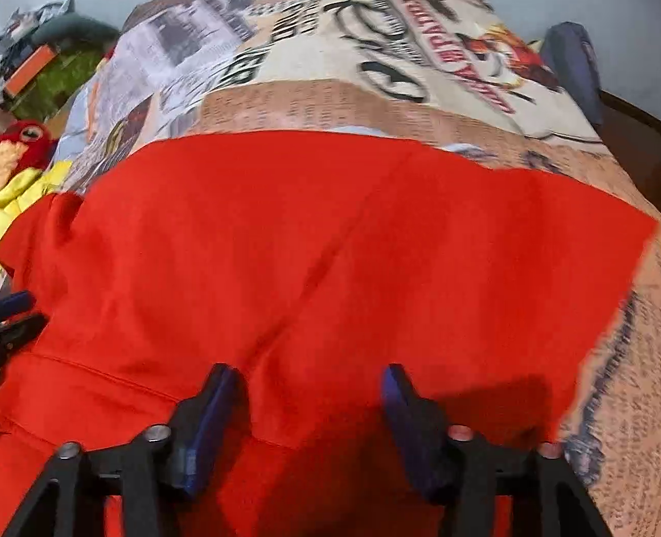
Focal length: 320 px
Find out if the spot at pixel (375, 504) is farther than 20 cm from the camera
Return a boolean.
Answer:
False
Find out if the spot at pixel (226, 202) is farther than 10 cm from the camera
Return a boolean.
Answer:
True
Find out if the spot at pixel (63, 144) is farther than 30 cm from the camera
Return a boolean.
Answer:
True
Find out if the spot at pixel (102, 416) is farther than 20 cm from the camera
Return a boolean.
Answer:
False
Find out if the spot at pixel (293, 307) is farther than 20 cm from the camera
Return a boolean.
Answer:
False
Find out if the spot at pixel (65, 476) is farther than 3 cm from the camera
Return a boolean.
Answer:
True
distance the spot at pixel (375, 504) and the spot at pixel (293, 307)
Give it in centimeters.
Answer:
About 8.1 cm.
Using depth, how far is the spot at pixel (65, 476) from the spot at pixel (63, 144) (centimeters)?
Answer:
Around 62.9 cm.
